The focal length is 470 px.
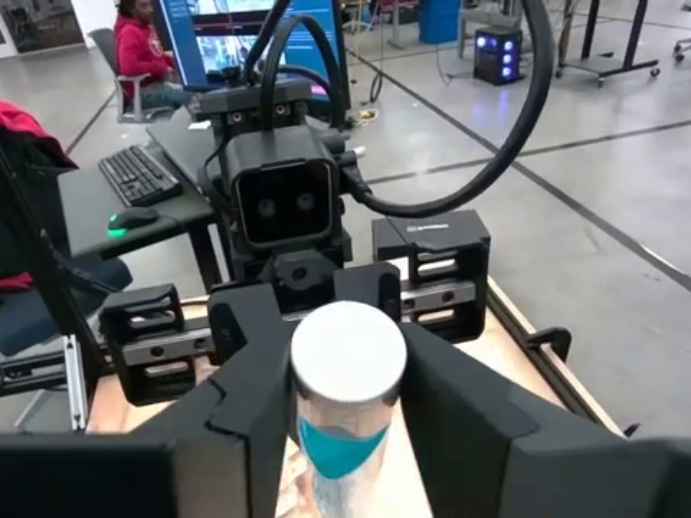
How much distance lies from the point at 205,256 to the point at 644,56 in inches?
200.37

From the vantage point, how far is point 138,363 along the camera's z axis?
20.5cm

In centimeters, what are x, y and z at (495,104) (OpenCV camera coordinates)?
(138.4, -143.9, 448.0)

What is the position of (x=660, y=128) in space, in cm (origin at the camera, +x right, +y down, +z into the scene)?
(231.6, -96.6, 367.5)

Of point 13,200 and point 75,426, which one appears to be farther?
point 75,426

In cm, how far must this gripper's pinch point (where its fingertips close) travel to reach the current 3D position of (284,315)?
11.5

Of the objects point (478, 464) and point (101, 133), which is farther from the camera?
point (101, 133)

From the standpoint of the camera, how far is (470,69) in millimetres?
5409

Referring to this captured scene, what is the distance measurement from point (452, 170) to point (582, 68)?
2.29 m

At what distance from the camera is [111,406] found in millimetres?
741

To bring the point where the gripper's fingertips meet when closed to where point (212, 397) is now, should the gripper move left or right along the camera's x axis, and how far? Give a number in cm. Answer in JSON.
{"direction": "left", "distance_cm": 1.9}

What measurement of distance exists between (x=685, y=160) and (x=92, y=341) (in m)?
3.69

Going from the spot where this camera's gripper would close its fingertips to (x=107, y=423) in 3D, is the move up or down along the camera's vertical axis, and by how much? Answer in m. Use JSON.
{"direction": "down", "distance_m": 0.246}

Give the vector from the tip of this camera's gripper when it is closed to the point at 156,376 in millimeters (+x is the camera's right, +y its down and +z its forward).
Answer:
(-92, 38, 109)

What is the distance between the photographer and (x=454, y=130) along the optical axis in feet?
13.20

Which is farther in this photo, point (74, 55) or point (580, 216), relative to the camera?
point (74, 55)

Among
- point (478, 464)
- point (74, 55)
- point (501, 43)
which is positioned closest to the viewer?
point (478, 464)

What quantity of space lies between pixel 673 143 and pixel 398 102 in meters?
2.29

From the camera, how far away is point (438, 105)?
4593 millimetres

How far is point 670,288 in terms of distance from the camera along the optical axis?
87.71 inches

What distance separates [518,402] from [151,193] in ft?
4.18

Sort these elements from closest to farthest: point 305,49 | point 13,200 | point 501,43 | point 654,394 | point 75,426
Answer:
point 13,200
point 75,426
point 305,49
point 654,394
point 501,43

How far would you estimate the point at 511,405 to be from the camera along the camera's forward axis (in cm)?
6.8

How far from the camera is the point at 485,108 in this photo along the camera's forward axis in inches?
172.97

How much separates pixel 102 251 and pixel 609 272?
224.4 centimetres

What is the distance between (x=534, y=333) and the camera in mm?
792

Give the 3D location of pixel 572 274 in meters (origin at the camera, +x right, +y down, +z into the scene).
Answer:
(1.086, 0.073, 2.360)
